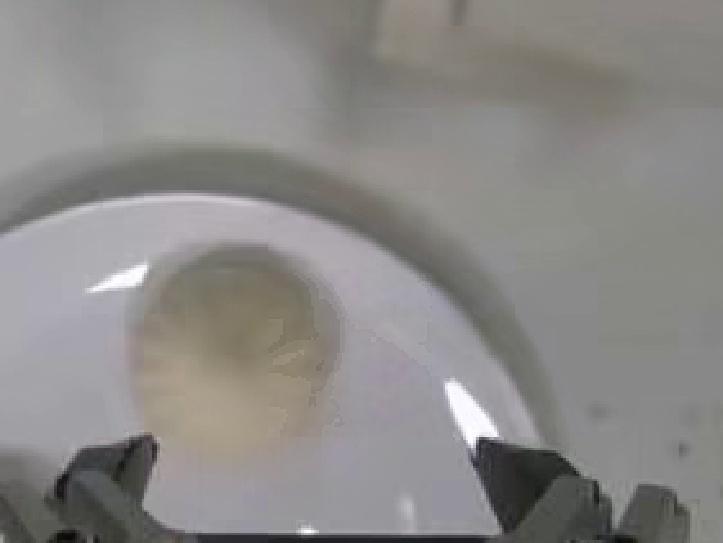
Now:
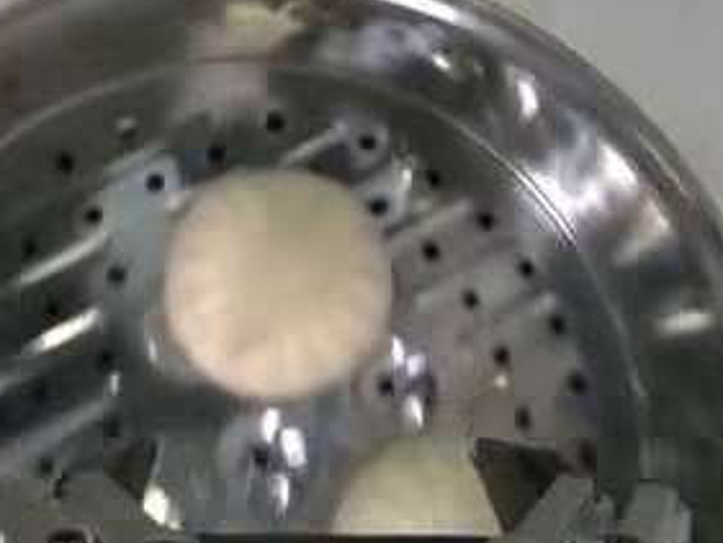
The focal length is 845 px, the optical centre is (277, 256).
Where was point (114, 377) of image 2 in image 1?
out of view
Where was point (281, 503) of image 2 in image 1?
out of view
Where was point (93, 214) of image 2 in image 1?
out of view
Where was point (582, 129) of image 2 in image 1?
out of view
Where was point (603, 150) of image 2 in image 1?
out of view
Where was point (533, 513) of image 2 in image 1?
on the gripper
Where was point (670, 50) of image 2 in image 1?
out of view
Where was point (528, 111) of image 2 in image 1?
out of view
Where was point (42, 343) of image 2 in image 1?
out of view
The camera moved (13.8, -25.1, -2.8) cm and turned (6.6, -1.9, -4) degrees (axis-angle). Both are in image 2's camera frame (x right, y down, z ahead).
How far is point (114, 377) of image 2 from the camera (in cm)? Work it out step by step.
In image 1: out of view, so can't triangulate
Depth ≈ 28.9 cm
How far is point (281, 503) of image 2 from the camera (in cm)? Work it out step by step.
In image 1: out of view, so can't triangulate
Depth ≈ 28.8 cm
